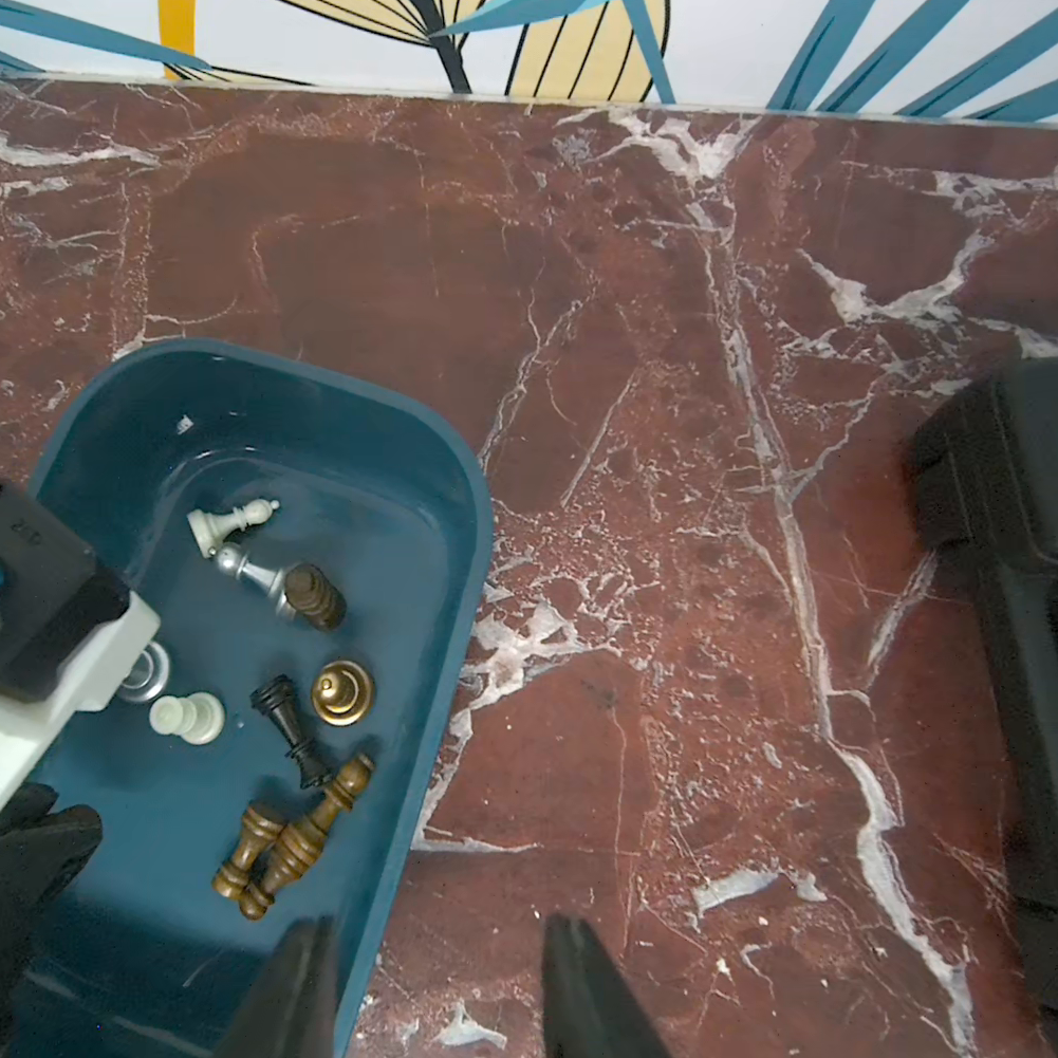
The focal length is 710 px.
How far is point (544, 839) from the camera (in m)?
0.283
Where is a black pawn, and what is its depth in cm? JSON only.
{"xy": [272, 702], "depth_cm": 28.2}
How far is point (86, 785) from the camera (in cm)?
29.1
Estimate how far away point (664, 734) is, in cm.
29.1
